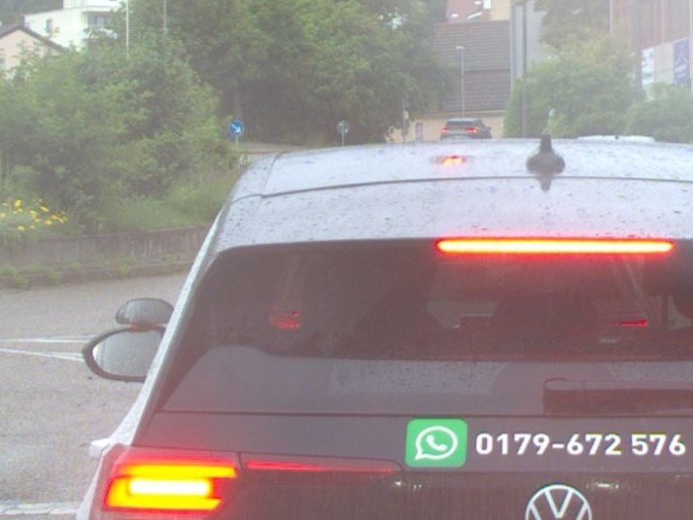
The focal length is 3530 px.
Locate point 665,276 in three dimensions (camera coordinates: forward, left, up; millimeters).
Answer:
(5938, -539, -28)

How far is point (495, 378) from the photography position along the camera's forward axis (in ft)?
19.2

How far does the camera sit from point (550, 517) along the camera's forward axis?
5777 millimetres

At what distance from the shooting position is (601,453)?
578cm

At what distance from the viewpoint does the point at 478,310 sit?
583 centimetres

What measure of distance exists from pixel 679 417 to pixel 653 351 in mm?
115

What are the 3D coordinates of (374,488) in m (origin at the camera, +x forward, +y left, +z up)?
(5.77, -0.05, -0.37)

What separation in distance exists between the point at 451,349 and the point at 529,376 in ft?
0.46

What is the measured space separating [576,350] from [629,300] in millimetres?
128

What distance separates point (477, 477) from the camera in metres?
5.81

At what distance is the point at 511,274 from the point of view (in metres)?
5.94

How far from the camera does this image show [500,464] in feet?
19.0

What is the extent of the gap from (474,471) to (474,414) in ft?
0.31

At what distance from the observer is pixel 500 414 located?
19.0ft

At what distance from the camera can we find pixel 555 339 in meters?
5.79

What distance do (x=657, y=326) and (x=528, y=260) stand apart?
239mm

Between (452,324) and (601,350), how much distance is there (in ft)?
0.83

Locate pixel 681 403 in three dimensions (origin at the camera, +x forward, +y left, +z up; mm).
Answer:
(5813, -553, -236)
